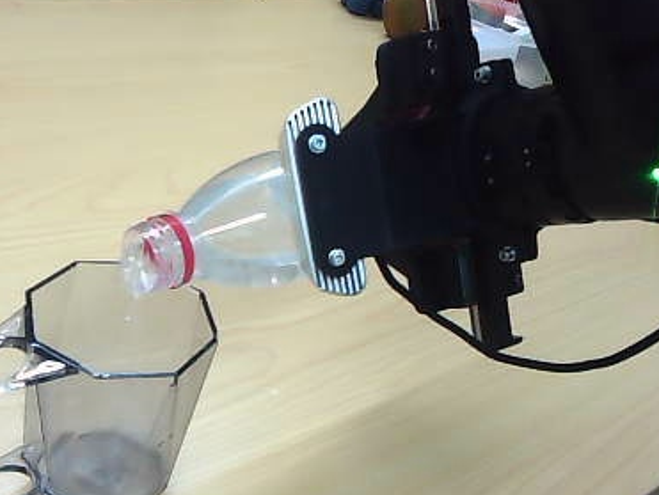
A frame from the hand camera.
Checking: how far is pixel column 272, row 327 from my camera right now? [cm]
52.4 cm
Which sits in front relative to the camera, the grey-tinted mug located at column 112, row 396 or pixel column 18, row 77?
the grey-tinted mug located at column 112, row 396
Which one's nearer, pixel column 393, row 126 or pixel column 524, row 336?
pixel column 393, row 126
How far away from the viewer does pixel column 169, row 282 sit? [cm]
35.4 cm
